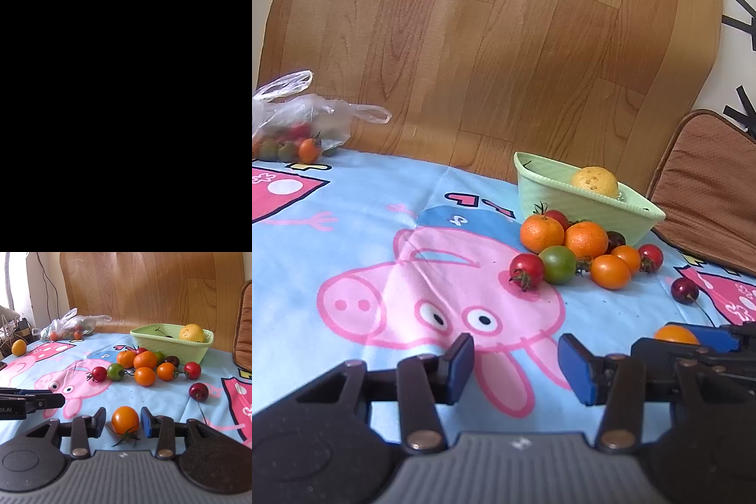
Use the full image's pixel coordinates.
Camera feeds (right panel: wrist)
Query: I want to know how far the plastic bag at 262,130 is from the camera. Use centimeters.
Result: 30.6 centimeters.
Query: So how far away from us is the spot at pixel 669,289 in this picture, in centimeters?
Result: 28.9 centimeters.
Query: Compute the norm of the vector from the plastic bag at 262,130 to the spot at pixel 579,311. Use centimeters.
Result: 41.3 centimeters.
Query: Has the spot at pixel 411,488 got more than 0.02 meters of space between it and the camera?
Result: Yes.
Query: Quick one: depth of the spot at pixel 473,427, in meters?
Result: 0.128 meters.
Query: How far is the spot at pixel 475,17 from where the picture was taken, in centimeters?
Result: 38.8 centimeters.
